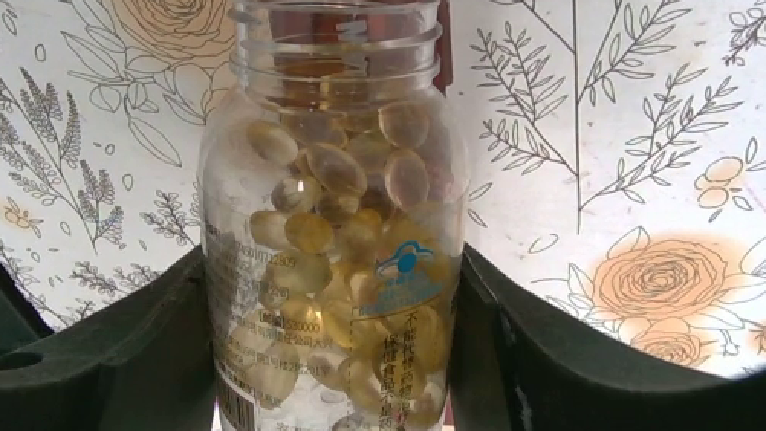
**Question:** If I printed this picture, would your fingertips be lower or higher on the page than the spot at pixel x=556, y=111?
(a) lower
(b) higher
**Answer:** (a)

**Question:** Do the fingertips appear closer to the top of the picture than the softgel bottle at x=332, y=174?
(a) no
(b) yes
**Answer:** (a)

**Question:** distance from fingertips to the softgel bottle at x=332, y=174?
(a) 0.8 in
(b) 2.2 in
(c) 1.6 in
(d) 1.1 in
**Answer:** (b)

